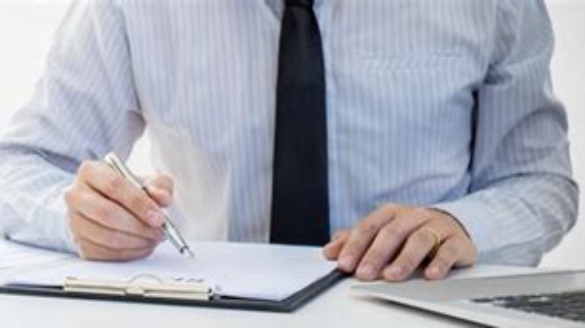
[INFO] the black clipboard at [201, 304] z distance from camera: 41.0 inches.
[INFO] real length of the clipboard clip: 4.2 inches.
